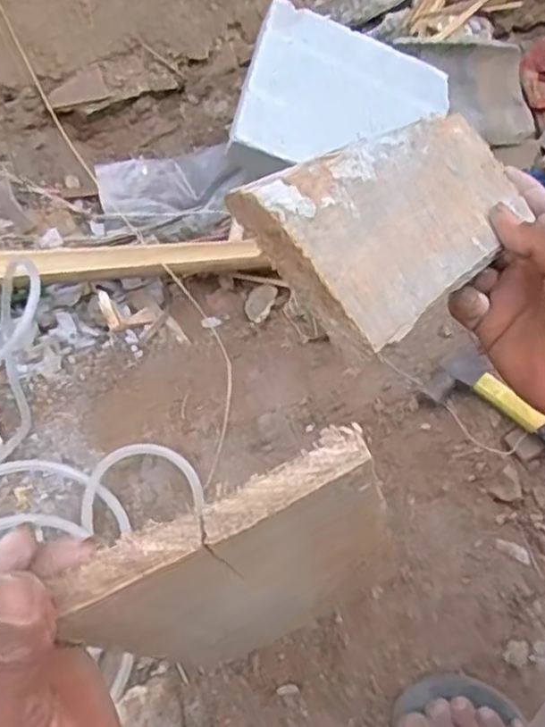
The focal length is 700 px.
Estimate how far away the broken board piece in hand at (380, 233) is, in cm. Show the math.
Endpoints: (292, 289), (483, 140)
Real span ≈ 12.2 cm
Span in pixels = √((483 − 292)² + (289 − 140)²) = 242 px
Depth = focal length × real span / span in pixels = 700 × 12.2 / 242 = 35.3 cm
